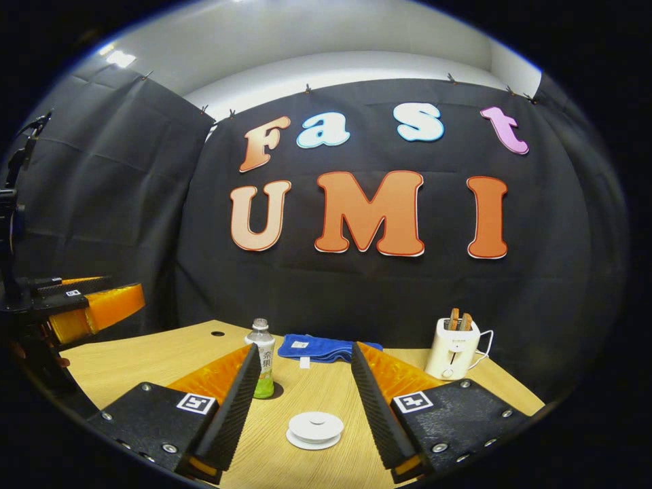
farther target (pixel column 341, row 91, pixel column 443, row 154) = pixel column 341, row 91
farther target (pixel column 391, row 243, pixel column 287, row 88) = pixel column 287, row 88
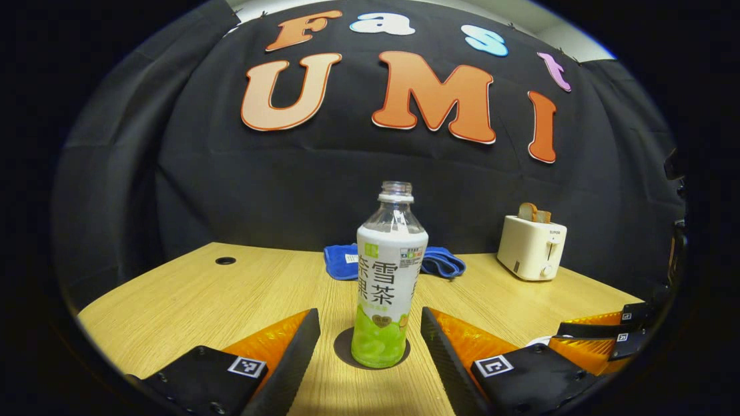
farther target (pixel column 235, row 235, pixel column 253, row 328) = pixel column 235, row 235
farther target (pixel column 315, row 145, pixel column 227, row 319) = pixel column 315, row 145
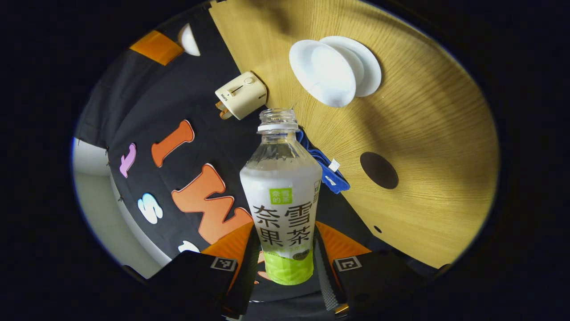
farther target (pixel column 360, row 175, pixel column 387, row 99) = pixel column 360, row 175
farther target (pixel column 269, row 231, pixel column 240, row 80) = pixel column 240, row 80
